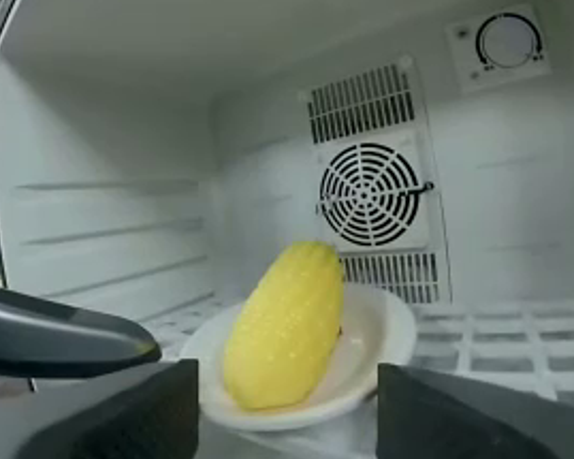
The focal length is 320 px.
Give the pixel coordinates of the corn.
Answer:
(284,327)

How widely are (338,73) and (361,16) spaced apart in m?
0.051

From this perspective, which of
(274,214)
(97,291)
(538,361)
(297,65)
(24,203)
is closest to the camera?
(538,361)

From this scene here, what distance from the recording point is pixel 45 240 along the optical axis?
0.204 m

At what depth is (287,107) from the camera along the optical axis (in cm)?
27.9

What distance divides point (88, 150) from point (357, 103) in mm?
222

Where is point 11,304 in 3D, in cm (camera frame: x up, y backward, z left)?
(-3.1, -10.1, 10.5)

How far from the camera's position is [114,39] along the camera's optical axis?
19.5cm

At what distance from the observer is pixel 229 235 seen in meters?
0.337

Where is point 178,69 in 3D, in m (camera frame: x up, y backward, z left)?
(0.141, -0.256, 0.097)

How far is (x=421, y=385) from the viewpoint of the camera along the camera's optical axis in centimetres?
7.7

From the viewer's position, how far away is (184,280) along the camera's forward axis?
1.012 feet

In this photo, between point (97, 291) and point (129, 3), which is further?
point (97, 291)

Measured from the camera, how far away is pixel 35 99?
0.195m

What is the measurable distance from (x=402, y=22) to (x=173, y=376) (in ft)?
0.864

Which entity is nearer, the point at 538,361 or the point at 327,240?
the point at 538,361

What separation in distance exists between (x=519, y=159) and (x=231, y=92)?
265mm

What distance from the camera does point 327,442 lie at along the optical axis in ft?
0.329
